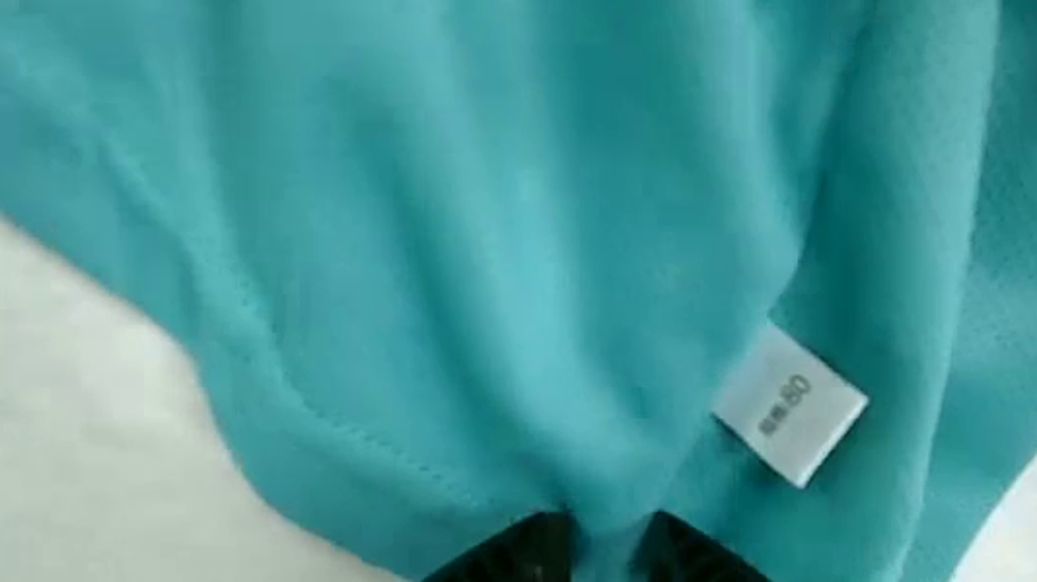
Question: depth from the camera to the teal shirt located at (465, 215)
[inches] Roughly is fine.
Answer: About 5 in

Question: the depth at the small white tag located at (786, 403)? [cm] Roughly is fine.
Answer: About 13 cm

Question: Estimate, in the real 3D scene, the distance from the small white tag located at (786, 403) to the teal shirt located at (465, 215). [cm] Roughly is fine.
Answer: About 5 cm

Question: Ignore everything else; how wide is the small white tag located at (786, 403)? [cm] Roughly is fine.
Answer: About 2 cm

